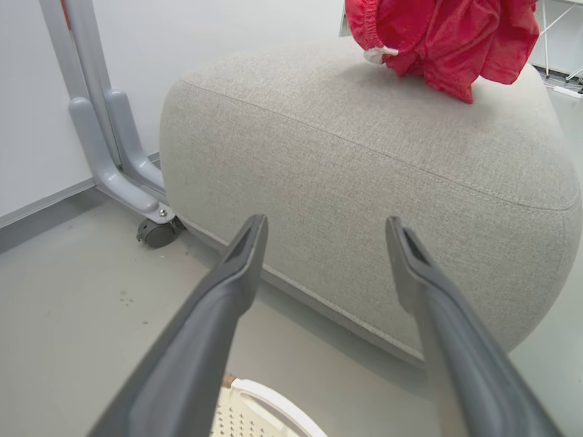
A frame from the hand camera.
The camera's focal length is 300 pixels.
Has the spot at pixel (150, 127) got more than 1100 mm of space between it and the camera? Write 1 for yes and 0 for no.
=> 0
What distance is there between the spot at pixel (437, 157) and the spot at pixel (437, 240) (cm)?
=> about 8.8 cm
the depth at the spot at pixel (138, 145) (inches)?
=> about 28.5 in
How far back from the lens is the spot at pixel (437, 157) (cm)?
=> about 30.5 cm
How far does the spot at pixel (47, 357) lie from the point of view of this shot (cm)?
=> about 46.2 cm
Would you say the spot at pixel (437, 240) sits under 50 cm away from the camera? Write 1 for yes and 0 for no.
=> 1
